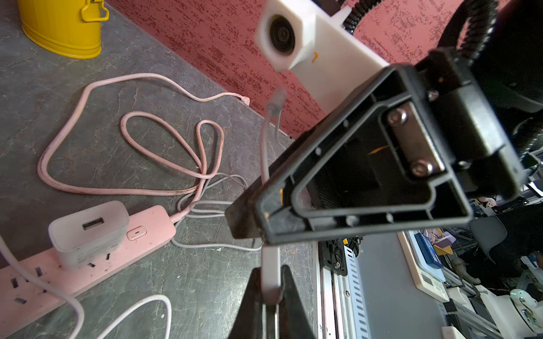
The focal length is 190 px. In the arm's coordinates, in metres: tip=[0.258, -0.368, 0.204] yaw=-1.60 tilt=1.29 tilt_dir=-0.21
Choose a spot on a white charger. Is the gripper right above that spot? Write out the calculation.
White charger: pixel (88, 231)
Going straight down, the gripper lands at: (269, 275)
Gap right in the picture: about -0.100 m
Gap up in the picture: about 0.040 m
Picture right, in the arm's axes = (cos(yaw), sin(yaw)) = (cos(-1.60), sin(-1.60)) = (-0.029, -1.000)
Picture up, in the arm's axes = (-sin(yaw), cos(yaw)) = (1.000, -0.029)
Move = gap right * picture right + gap up * picture up = -0.100 * (-0.029, -1.000) + 0.040 * (1.000, -0.029) = (0.043, 0.099) m
Target = tip + move = (0.258, -0.368) + (0.043, 0.099) = (0.301, -0.269) m
Length of the move = sqrt(0.043^2 + 0.099^2) = 0.108 m
Lined up (within 0.02 m)? 0.108 >= 0.02, so no
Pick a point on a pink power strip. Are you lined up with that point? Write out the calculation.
Pink power strip: pixel (140, 228)
Going straight down, the gripper lands at: (269, 275)
Gap right in the picture: about -0.071 m
Gap up in the picture: about 0.076 m
Picture right, in the arm's axes = (cos(yaw), sin(yaw)) = (cos(-1.60), sin(-1.60)) = (-0.029, -1.000)
Picture up, in the arm's axes = (-sin(yaw), cos(yaw)) = (1.000, -0.029)
Move = gap right * picture right + gap up * picture up = -0.071 * (-0.029, -1.000) + 0.076 * (1.000, -0.029) = (0.078, 0.069) m
Target = tip + move = (0.258, -0.368) + (0.078, 0.069) = (0.336, -0.299) m
Length of the move = sqrt(0.078^2 + 0.069^2) = 0.104 m
Lined up (within 0.02 m)? 0.104 >= 0.02, so no
